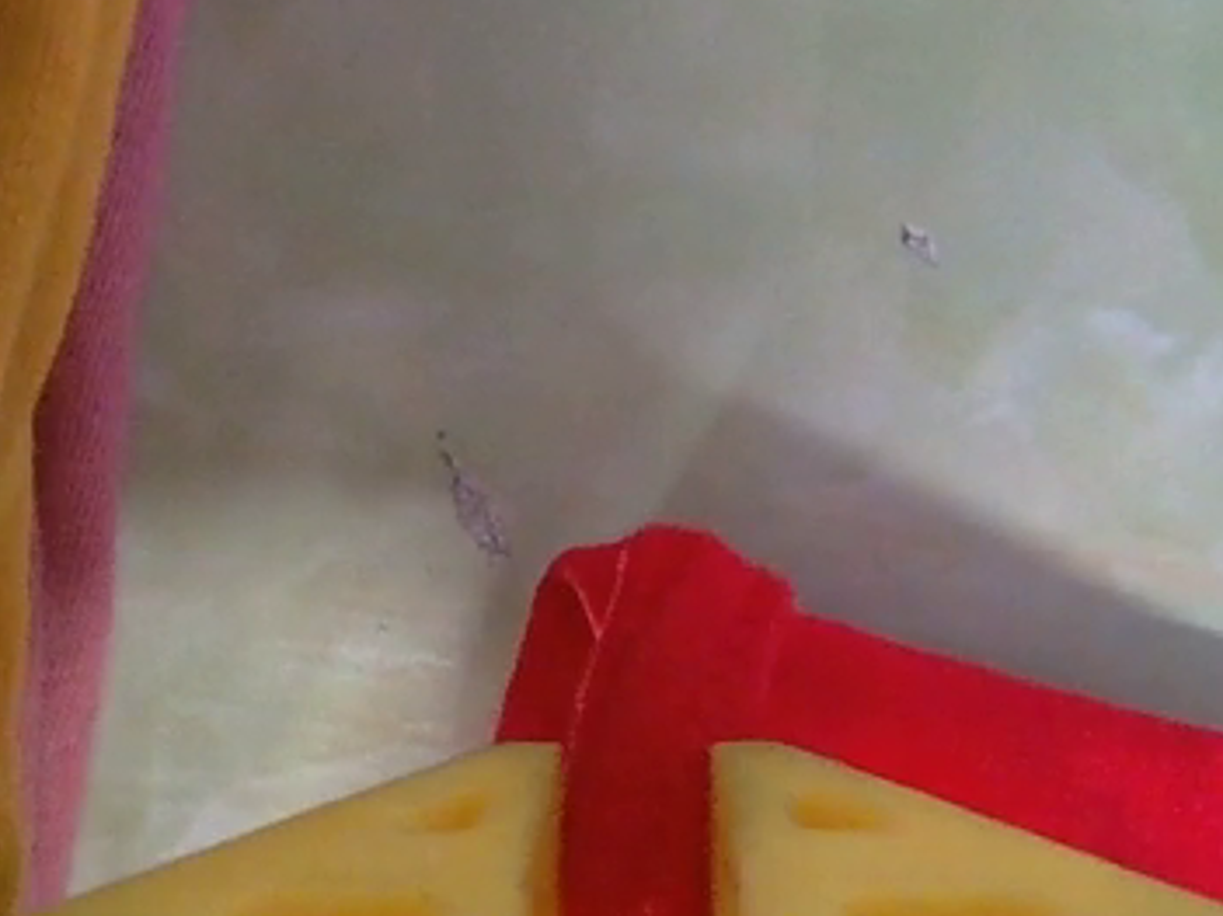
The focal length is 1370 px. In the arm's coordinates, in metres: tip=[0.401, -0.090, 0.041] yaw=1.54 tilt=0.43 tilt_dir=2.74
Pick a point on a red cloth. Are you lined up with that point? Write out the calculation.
Red cloth: pixel (667, 649)
Spot straight below the gripper: (632, 726)
Offset right in the picture ≈ 0.003 m
Offset up in the picture ≈ 0.004 m
Picture right, in the arm's axes = (cos(yaw), sin(yaw)) = (cos(1.54), sin(1.54)) = (0.031, 1.000)
Picture up, in the arm's axes = (-sin(yaw), cos(yaw)) = (-1.000, 0.031)
Move = offset right × picture right + offset up × picture up = 0.003 × (0.031, 1.000) + 0.004 × (-1.000, 0.031) = (-0.004, 0.003) m
New position = tip + move = (0.401, -0.090) + (-0.004, 0.003) = (0.397, -0.087) m
Length of the move = √((-0.004)² + 0.003²) = 0.005 m
Lined up (within 0.02 m)? 0.005 < 0.02, so yes
